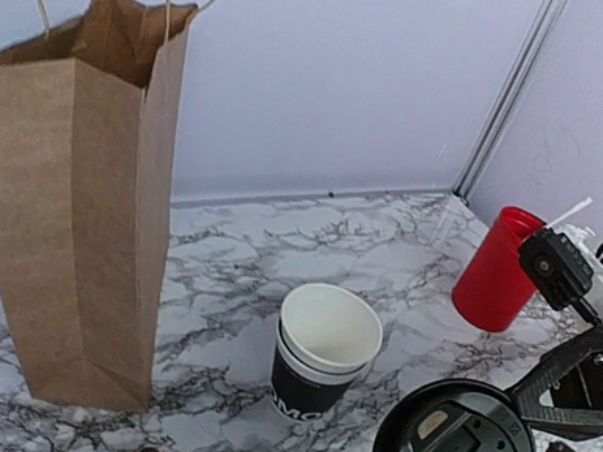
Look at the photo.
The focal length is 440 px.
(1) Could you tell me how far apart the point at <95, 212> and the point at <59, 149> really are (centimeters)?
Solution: Looks like 4.6 cm.
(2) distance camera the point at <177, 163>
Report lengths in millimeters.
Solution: Looks like 633 mm.
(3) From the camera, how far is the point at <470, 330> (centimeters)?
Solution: It's roughly 57.3 cm from the lens.
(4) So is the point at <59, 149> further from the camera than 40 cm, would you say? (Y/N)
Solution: N
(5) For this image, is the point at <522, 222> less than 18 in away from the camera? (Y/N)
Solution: N
